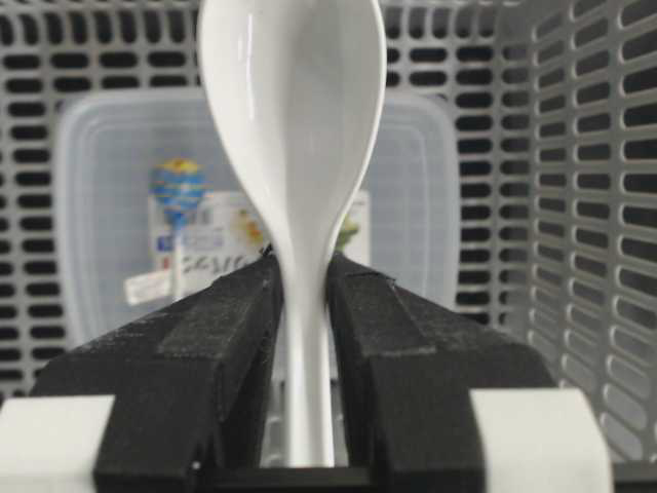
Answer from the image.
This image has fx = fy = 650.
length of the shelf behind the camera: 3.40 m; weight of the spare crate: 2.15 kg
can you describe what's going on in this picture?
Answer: a black gripper is holding a shiny white spoon over a grey slotted plastic basket. below it there's a clear plastic container with a blue and yellow lollipop and a printed label or package with japanese writing.
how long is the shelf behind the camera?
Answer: 3.40 m
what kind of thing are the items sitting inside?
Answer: a grey plastic basket with slotted sides
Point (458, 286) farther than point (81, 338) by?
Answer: 0.092 m more distance.
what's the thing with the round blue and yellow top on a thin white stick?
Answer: a wrapped lollipop
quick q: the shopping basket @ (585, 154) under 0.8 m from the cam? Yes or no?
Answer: Yes
